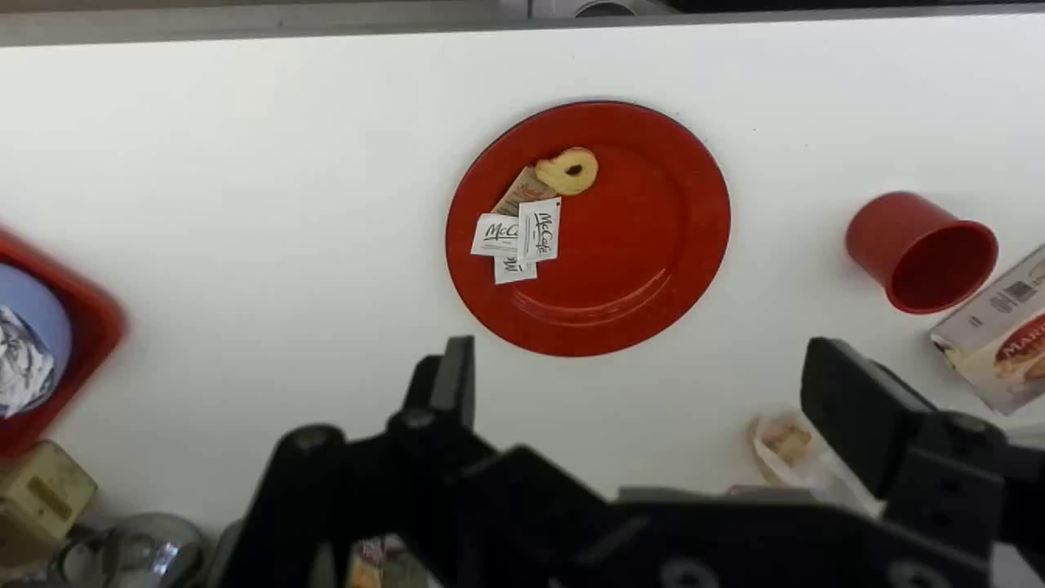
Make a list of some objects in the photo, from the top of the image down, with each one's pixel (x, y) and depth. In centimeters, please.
- brown sugar packet: [526, 188]; 53.5 cm
- white McCafe packet: [538, 230]; 56.1 cm
- white McCafe packet: [495, 234]; 55.5 cm
- red plate: [639, 248]; 58.2 cm
- red cup: [926, 259]; 59.1 cm
- white McCafe packet: [507, 269]; 58.0 cm
- blue bowl: [36, 305]; 53.6 cm
- red tray: [97, 323]; 59.1 cm
- cardboard food box: [995, 340]; 60.9 cm

